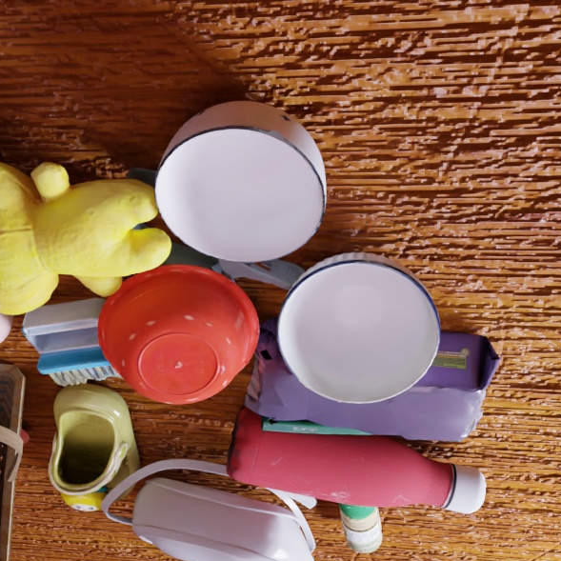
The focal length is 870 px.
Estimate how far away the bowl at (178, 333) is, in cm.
68.7
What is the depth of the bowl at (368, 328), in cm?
66.4
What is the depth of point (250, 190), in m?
0.555
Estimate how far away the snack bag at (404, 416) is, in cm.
73.6
